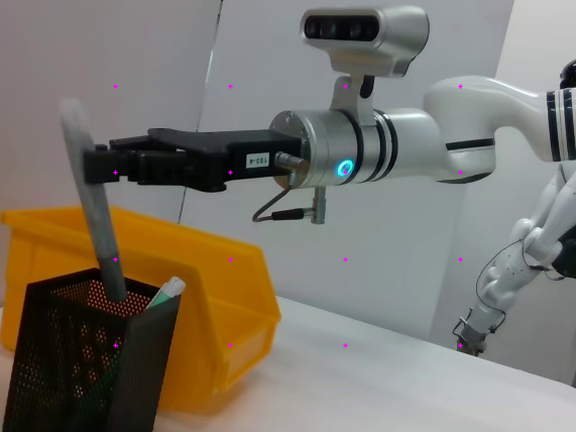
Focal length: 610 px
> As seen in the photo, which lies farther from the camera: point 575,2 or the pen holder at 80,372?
Farther: point 575,2
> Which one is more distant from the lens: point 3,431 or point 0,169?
Point 0,169 lies farther out.
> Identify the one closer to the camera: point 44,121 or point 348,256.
Point 44,121 is nearer.
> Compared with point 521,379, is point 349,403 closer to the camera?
yes
